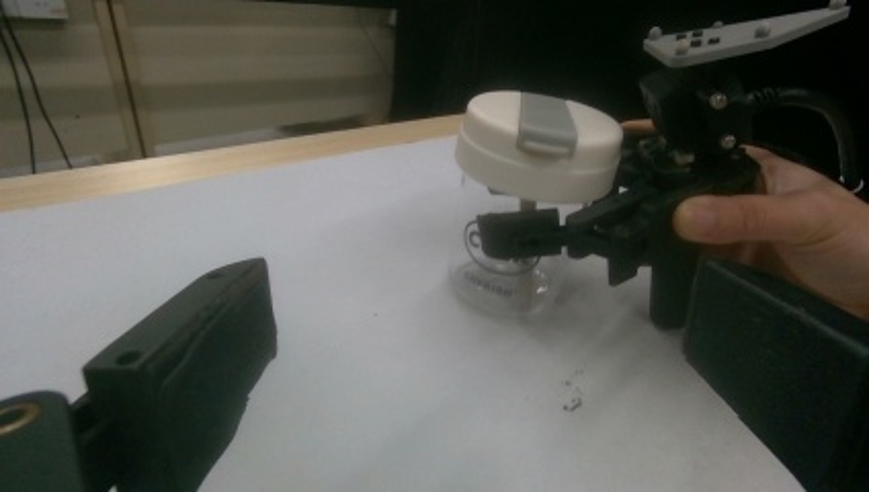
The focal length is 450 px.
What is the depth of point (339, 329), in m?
0.24
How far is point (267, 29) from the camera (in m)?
1.39
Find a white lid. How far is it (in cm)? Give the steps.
Location: (544, 158)
Opposite edges: (460, 134), (618, 162)
Size in the image = √((618 - 460)² + (162 - 134)²) = 160 px
Actual size ≈ 7.6 cm
Distance from the camera = focal length · actual size / size in the image = 450 · 7.6 / 160 = 21.4 cm
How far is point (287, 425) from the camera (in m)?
0.19
